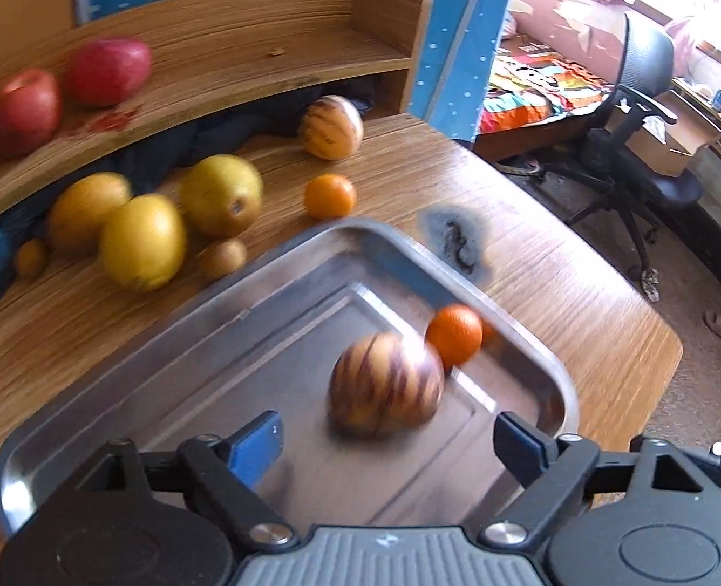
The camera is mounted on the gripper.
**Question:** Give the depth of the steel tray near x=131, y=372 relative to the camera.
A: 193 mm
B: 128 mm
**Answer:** A: 193 mm

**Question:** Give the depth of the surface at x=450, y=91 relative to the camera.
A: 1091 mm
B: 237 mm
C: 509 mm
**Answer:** C: 509 mm

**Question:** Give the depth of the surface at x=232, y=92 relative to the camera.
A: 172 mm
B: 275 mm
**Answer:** B: 275 mm

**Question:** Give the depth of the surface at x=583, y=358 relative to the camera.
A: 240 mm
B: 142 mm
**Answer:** A: 240 mm

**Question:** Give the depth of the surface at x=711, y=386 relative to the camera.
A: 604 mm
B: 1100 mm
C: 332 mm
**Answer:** B: 1100 mm

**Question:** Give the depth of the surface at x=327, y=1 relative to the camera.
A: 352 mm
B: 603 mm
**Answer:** A: 352 mm

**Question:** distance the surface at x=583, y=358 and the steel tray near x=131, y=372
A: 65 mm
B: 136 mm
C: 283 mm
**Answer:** C: 283 mm

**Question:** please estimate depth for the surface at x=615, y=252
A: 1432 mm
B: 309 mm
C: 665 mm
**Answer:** A: 1432 mm

